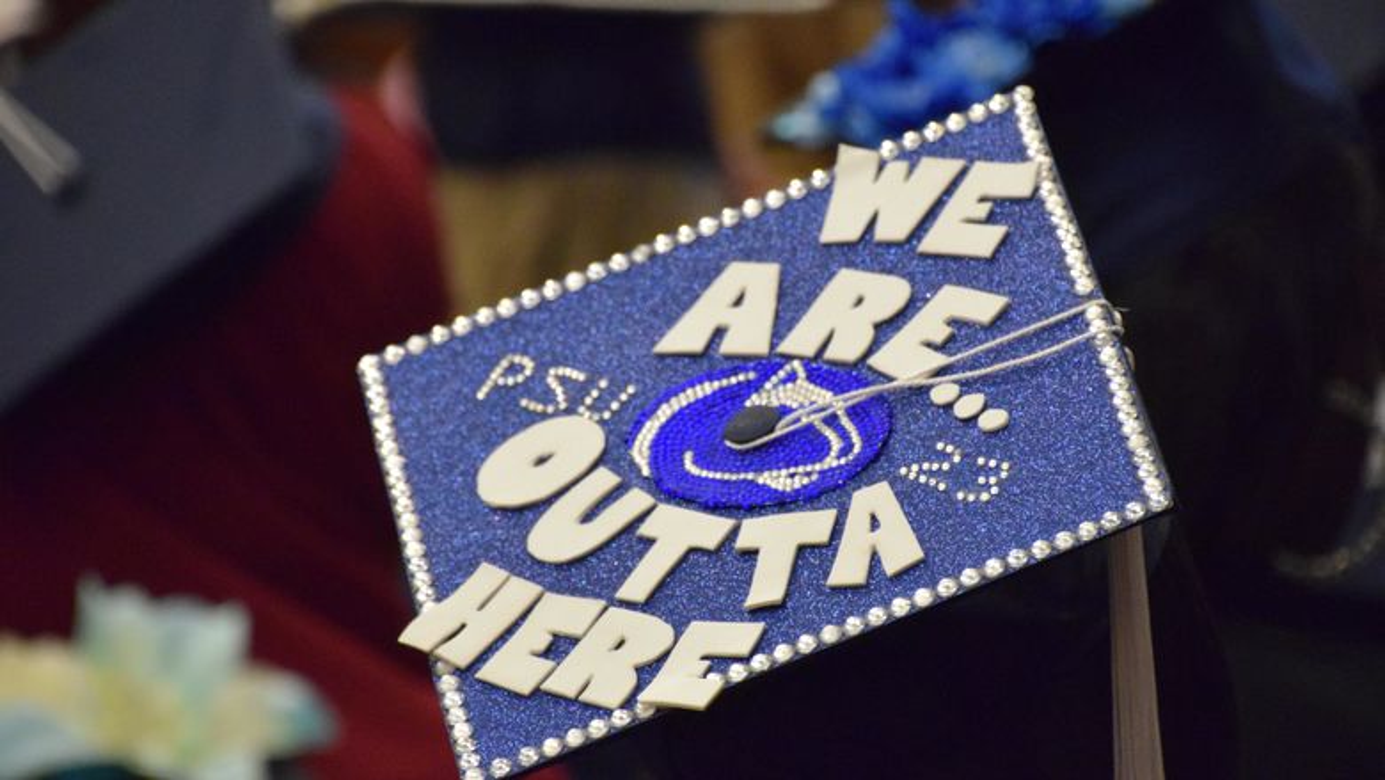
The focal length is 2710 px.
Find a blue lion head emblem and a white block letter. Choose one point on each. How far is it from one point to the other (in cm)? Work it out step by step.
Blue lion head emblem: pixel (766, 468), depth ≈ 88.5 cm
White block letter: pixel (883, 194), depth ≈ 91.5 cm
Offset across the image ≈ 10.0 cm
Depth offset = 91.5 − 88.5 = 3.0 cm
Distance = √(offset across the image² + depth offset²) = √(10.0² + 3.0²) = 10.4 cm
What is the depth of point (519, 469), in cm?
90.5
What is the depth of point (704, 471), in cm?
88.9
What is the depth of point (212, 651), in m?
1.094
